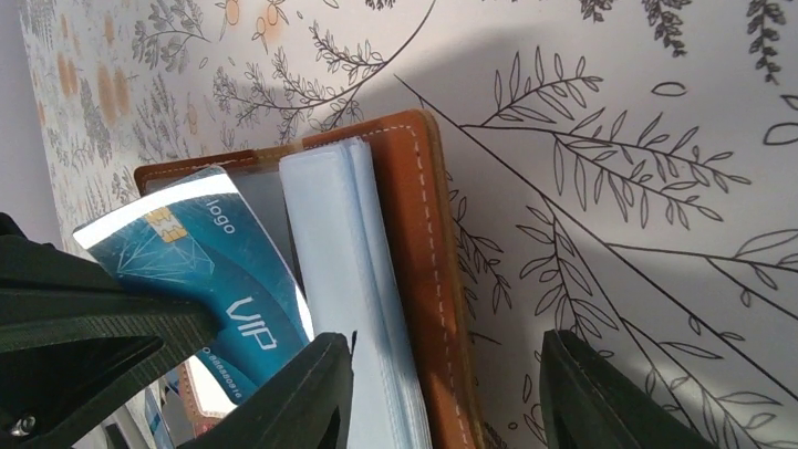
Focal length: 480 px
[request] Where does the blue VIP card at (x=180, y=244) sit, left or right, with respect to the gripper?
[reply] left
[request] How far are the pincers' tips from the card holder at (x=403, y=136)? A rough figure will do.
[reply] 4cm
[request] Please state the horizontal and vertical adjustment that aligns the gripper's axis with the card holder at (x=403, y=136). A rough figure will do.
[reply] 1cm to the left, then 4cm up
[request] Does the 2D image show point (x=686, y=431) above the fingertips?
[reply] no
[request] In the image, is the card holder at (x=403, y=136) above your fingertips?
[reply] yes
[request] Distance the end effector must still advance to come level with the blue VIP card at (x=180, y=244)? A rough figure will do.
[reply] 5cm
